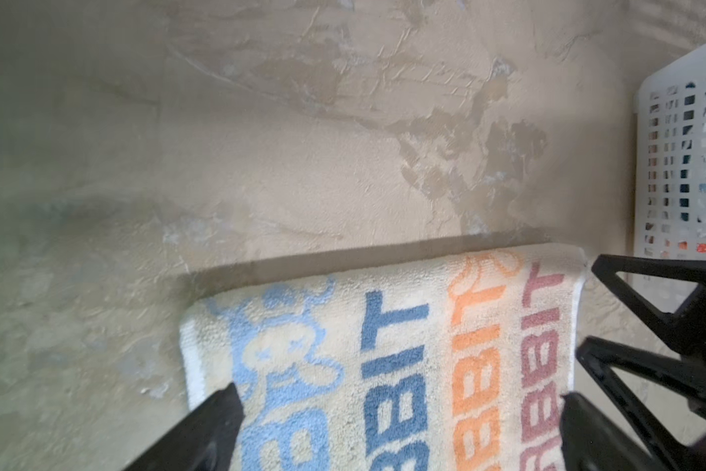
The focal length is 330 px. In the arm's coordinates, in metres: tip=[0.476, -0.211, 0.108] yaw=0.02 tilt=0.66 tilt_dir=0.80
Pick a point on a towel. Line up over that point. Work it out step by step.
Towel: pixel (405, 345)
Going straight down, the gripper lands at: (312, 324)
Error right in the picture ~ 0.057 m
Error up in the picture ~ -0.021 m
Picture right, in the arm's axes = (cos(yaw), sin(yaw)) = (cos(0.02), sin(0.02)) = (1.000, 0.020)
Picture up, in the arm's axes = (-sin(yaw), cos(yaw)) = (-0.020, 1.000)
Move = error right * picture right + error up * picture up = 0.057 * (1.000, 0.020) + (-0.021) * (-0.020, 1.000) = (0.057, -0.020) m
Target = tip + move = (0.476, -0.211) + (0.057, -0.020) = (0.533, -0.231) m
Length of the move = sqrt(0.057**2 + (-0.020)**2) = 0.060 m
Lined up to begin with (within 0.02 m)? 0.060 >= 0.02, so no
